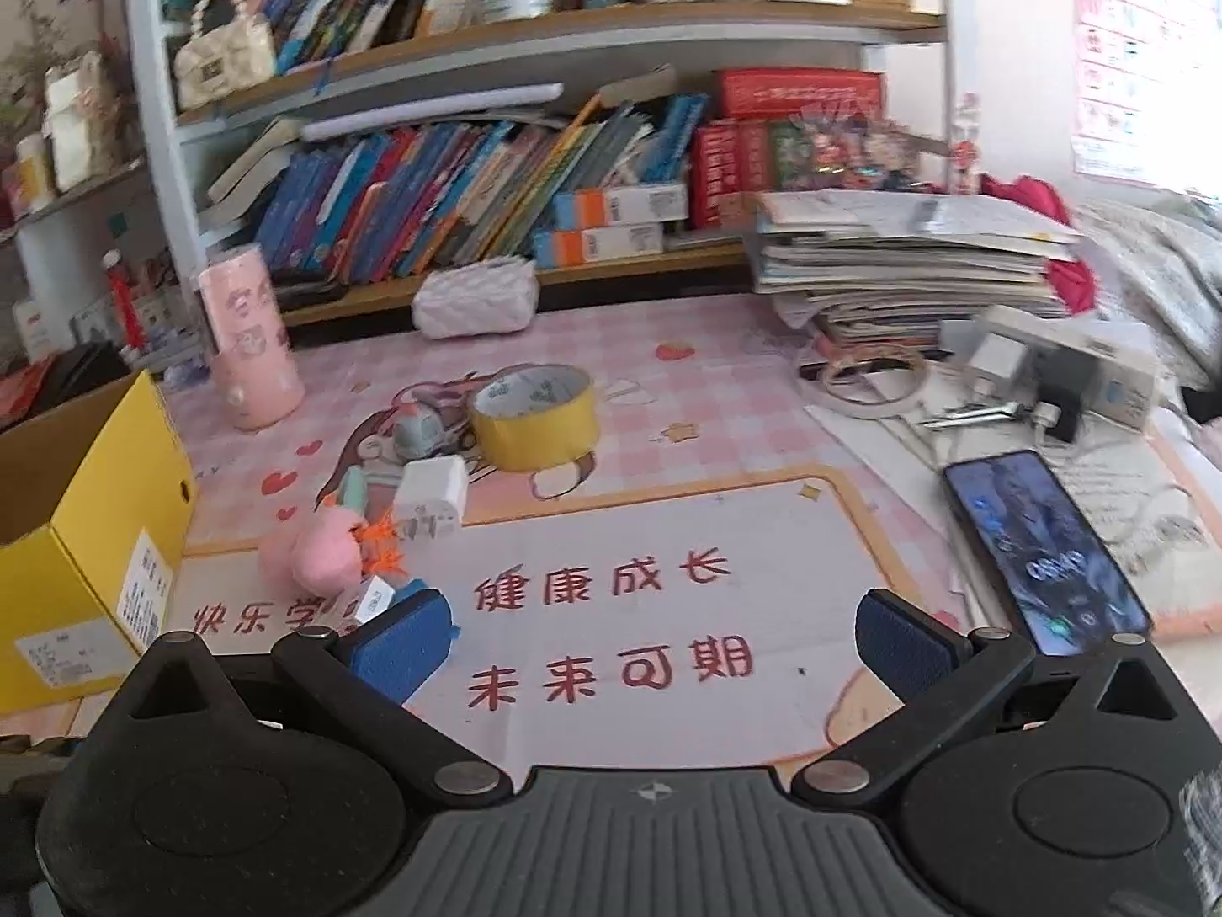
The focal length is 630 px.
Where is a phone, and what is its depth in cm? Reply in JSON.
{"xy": [1044, 552], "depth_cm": 29.0}
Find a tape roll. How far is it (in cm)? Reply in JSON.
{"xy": [535, 418], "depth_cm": 40.7}
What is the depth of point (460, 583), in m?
0.336
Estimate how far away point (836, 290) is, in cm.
51.4
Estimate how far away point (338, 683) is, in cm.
7.4
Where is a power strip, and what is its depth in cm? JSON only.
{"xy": [1061, 375], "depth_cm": 37.9}
